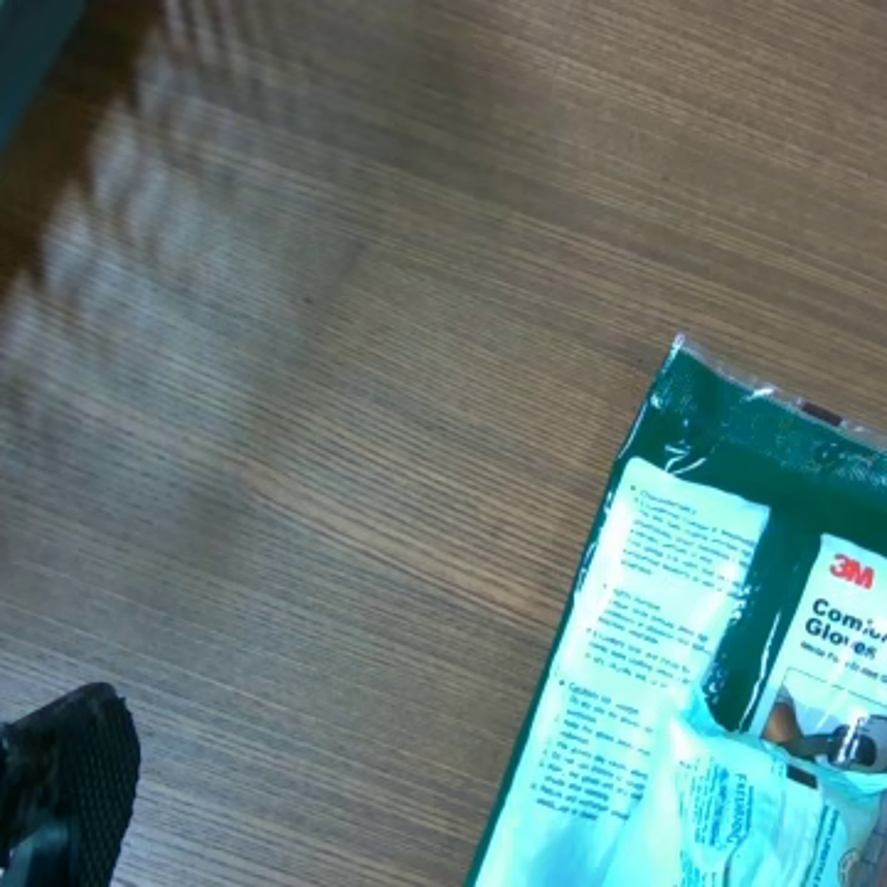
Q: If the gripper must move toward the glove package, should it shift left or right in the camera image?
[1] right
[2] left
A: 1
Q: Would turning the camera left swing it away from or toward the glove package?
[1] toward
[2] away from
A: 2
